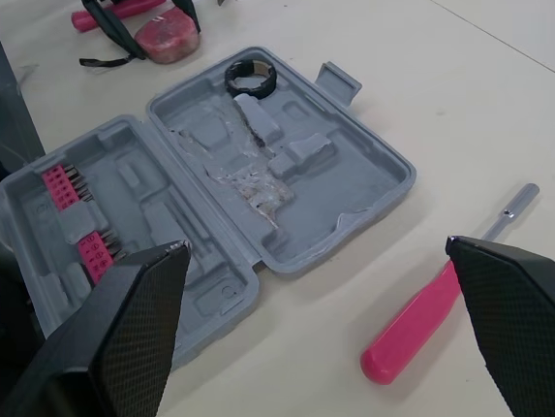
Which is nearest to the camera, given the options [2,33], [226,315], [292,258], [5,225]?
[226,315]

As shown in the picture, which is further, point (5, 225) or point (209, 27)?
point (209, 27)

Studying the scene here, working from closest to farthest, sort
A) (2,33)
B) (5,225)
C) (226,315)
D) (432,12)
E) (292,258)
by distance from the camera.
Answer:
(226,315), (292,258), (5,225), (432,12), (2,33)

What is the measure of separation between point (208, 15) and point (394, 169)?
28.6cm

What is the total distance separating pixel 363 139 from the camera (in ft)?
0.907

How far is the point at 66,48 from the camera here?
1.344 ft

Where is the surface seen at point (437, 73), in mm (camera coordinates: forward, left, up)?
(330, -139, 118)

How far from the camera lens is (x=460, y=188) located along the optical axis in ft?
0.861

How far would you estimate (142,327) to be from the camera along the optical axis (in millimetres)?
70

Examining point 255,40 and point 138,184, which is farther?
point 255,40

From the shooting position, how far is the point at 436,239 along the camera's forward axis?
0.244m

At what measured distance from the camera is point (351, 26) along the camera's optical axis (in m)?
0.379

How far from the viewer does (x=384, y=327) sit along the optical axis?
21.9cm

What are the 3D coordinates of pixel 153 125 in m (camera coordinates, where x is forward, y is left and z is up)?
(0.311, 0.101, 0.067)

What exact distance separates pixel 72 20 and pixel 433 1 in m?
0.384

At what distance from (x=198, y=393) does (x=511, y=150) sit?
269 millimetres

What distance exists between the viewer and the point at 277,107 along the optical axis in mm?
313

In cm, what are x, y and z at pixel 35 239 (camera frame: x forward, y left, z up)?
(27.0, 17.2, -2.2)

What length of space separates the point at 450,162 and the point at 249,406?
8.36 inches

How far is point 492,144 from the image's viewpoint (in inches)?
11.05

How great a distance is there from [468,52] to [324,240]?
0.794 feet

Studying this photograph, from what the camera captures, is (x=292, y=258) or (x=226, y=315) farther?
(x=292, y=258)

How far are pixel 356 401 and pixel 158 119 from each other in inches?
9.83
